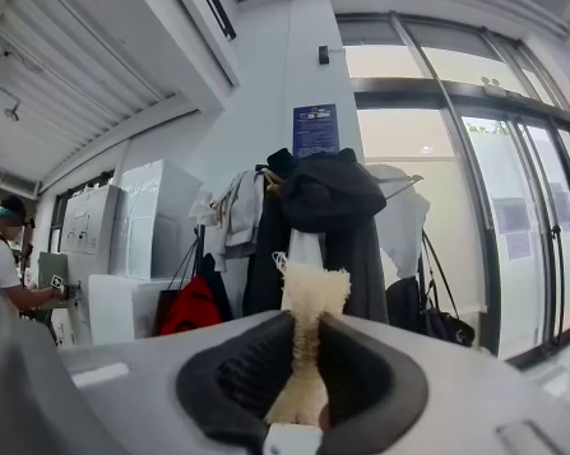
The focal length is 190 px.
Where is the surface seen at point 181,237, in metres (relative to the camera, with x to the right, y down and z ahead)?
(-0.638, 0.067, 1.132)

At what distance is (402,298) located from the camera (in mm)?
645

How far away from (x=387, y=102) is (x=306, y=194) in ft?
5.526

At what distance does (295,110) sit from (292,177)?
0.922 meters

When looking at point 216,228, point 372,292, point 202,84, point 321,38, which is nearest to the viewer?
point 372,292

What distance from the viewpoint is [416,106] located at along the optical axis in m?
1.420

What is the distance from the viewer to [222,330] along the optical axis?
79mm

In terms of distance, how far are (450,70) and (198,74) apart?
8.739 ft

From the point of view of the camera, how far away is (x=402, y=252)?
700 millimetres

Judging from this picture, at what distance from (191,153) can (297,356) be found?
1692 millimetres

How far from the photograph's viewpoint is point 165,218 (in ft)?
3.321

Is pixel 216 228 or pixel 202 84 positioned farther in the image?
pixel 202 84

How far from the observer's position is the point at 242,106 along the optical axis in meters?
1.415

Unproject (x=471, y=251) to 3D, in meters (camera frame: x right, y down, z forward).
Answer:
(1.409, 0.209, 1.066)

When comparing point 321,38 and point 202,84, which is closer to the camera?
point 202,84

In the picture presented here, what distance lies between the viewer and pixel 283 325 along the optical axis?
0.096m

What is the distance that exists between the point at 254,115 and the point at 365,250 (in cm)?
131.1

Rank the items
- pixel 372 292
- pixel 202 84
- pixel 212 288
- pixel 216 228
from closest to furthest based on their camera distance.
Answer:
pixel 372 292
pixel 212 288
pixel 216 228
pixel 202 84

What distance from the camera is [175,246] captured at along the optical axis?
1.077 m

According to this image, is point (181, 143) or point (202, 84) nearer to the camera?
point (202, 84)

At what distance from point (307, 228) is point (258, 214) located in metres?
0.264

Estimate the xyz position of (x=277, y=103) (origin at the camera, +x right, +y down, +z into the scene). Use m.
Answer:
(-0.079, -0.953, 1.319)

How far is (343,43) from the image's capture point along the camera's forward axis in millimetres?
1792
